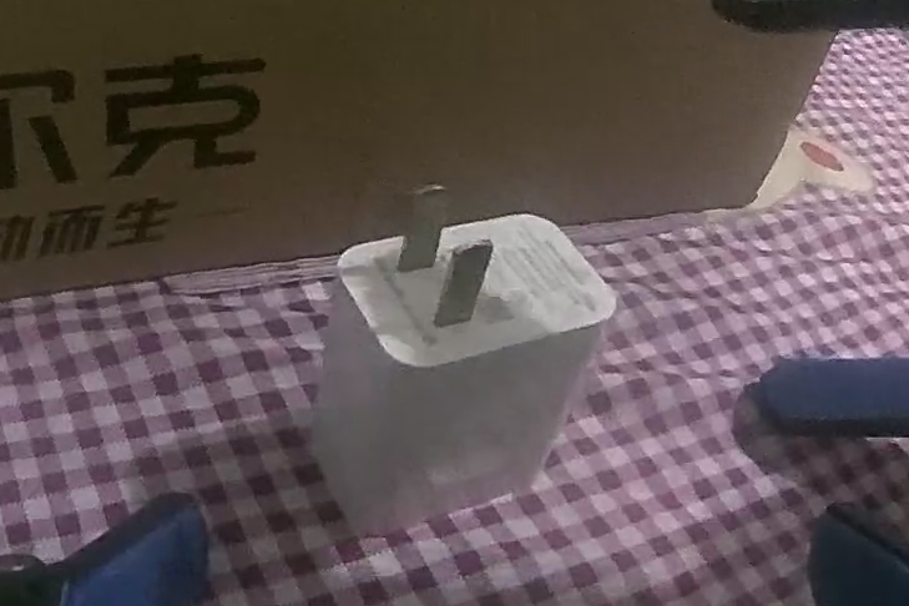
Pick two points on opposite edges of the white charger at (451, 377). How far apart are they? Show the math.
True size ≈ 4.5 cm
Endpoints: (322, 338), (569, 413)
Size in pixels = √((569 - 322)² + (413 - 338)²) = 258 px
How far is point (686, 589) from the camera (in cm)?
17.0
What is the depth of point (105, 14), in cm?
14.8
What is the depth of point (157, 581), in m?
0.119
